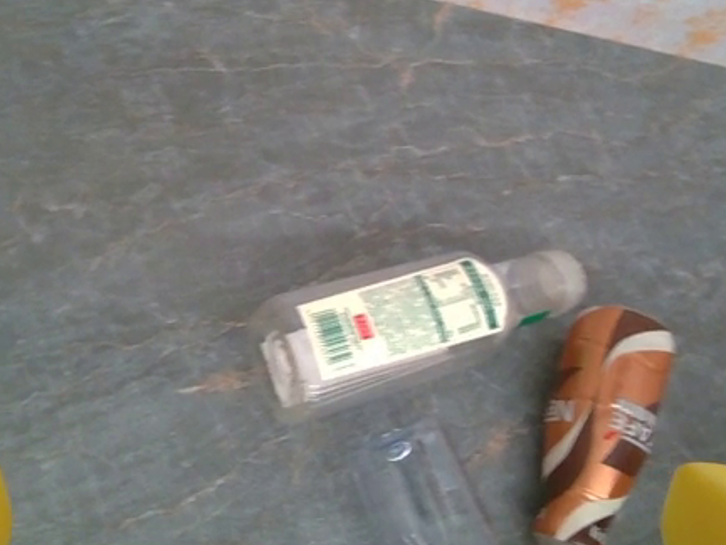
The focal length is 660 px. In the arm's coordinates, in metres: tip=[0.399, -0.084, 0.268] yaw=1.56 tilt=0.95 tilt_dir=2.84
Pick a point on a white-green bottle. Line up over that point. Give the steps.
White-green bottle: pixel (387, 328)
Going straight down, the gripper lands at: (146, 540)
Error right in the picture: about 0.098 m
Error up in the picture: about 0.092 m
Picture right, in the arm's axes = (cos(yaw), sin(yaw)) = (cos(1.56), sin(1.56)) = (0.011, 1.000)
Picture up, in the arm's axes = (-sin(yaw), cos(yaw)) = (-1.000, 0.011)
Move = error right * picture right + error up * picture up = 0.098 * (0.011, 1.000) + 0.092 * (-1.000, 0.011) = (-0.091, 0.099) m
Goal = tip + move = (0.399, -0.084) + (-0.091, 0.099) = (0.308, 0.015) m
Distance to move = sqrt((-0.091)^2 + 0.099^2) = 0.134 m
Lined up already (within 0.02 m)? 0.134 >= 0.02, so no
